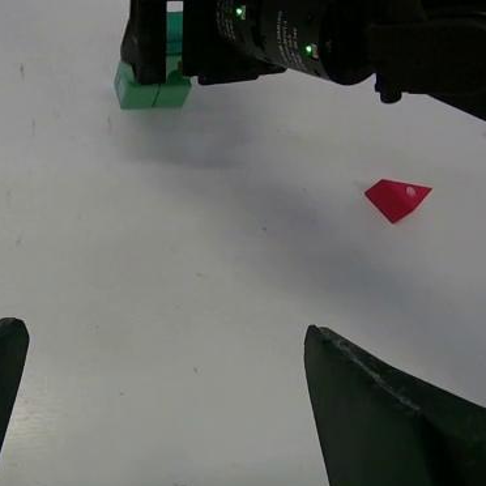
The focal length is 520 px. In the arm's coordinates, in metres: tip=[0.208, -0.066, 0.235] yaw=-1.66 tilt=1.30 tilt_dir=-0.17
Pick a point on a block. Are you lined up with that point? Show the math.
Block: pixel (396, 199)
Spot straight below the gripper: (75, 426)
Error right in the image ~ 0.274 m
Error up in the image ~ 0.215 m
Image right, in the arm's axes = (cos(yaw), sin(yaw)) = (cos(-1.66), sin(-1.66)) = (-0.089, -0.996)
Image up, in the arm's axes = (-sin(yaw), cos(yaw)) = (0.996, -0.089)
Move = error right * image right + error up * image up = 0.274 * (-0.089, -0.996) + 0.215 * (0.996, -0.089) = (0.190, -0.292) m
New position = tip + move = (0.208, -0.066) + (0.190, -0.292) = (0.398, -0.358) m
Length of the move = sqrt(0.190**2 + (-0.292)**2) = 0.348 m
Lined up (within 0.02 m)? 0.348 >= 0.02, so no
